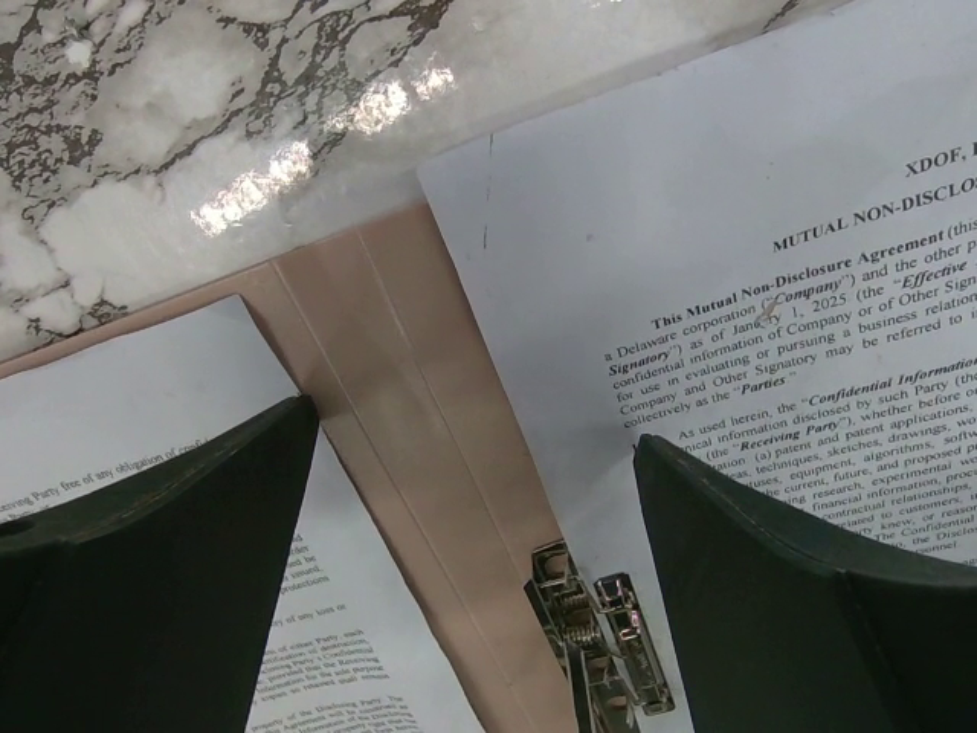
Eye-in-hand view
Left/right offset of the metal clip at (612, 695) with respect to the end effector?
=> Right 4.7 centimeters.
